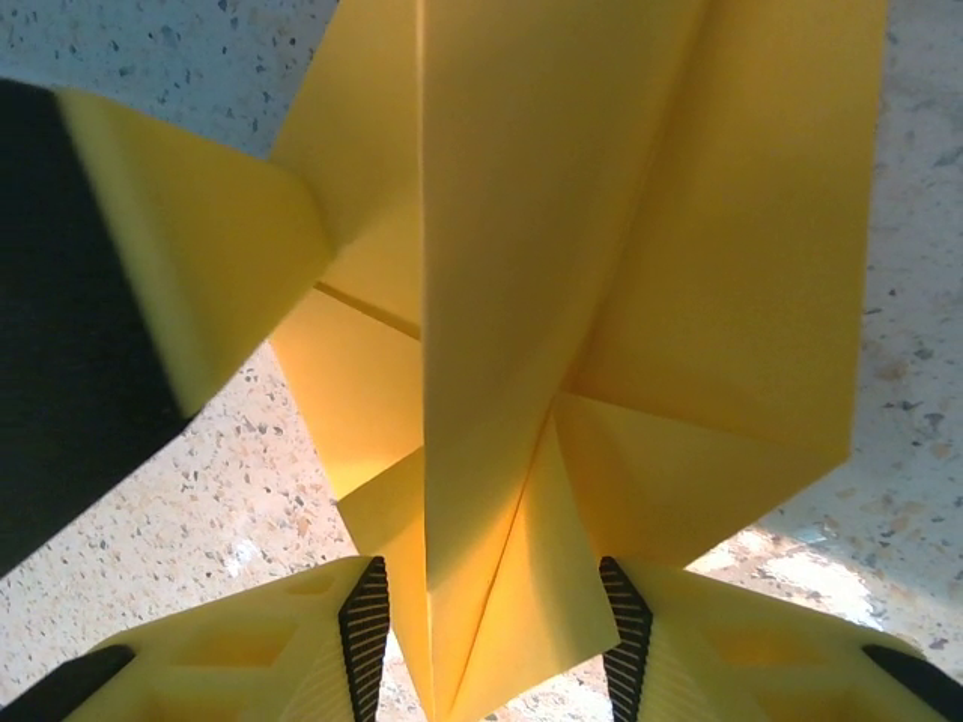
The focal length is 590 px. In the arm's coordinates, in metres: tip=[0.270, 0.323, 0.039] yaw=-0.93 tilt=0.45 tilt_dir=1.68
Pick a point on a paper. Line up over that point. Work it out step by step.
Paper: pixel (596, 271)
Spot straight below the gripper: (537, 520)
Offset right in the image ≈ 0.009 m
Offset up in the image ≈ 0.048 m
Image right, in the arm's axes = (cos(yaw), sin(yaw)) = (cos(-0.93), sin(-0.93)) = (0.598, -0.802)
Image up, in the arm's axes = (-sin(yaw), cos(yaw)) = (0.802, 0.598)
Move = offset right × image right + offset up × image up = 0.009 × (0.598, -0.802) + 0.048 × (0.802, 0.598) = (0.044, 0.021) m
Target = tip + move = (0.270, 0.323) + (0.044, 0.021) = (0.314, 0.344) m
Distance to move = √(0.044² + 0.021²) = 0.049 m
Lined up before moving (within 0.02 m)? 0.049 ≥ 0.02, so no
